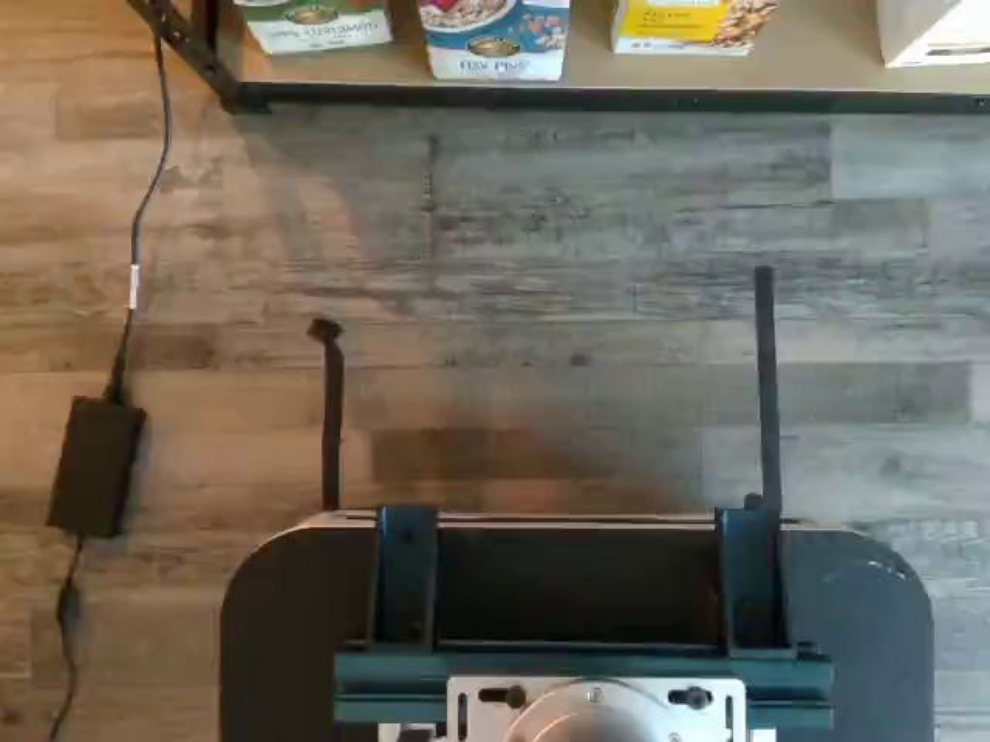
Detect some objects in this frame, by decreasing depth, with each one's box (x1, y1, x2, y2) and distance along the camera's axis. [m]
1. black power adapter: [48, 397, 145, 538]; 0.985 m
2. blue cereal box: [419, 0, 569, 80]; 0.825 m

